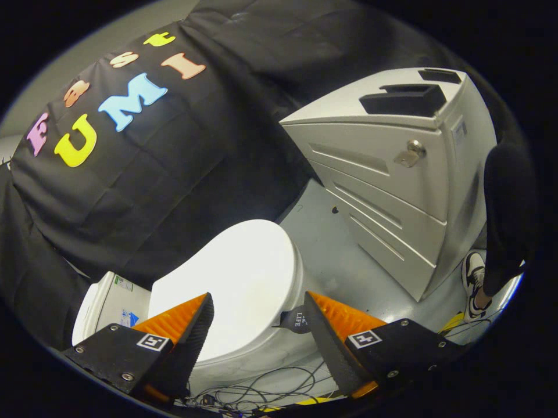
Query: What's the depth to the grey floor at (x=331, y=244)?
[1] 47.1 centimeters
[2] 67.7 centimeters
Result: 2
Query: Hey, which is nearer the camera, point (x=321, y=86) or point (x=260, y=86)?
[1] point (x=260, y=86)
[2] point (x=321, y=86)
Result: 2
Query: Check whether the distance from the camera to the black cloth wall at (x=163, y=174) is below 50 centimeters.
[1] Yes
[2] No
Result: 2
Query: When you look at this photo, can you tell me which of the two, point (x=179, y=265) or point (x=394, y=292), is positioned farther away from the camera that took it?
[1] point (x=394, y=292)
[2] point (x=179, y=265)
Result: 2
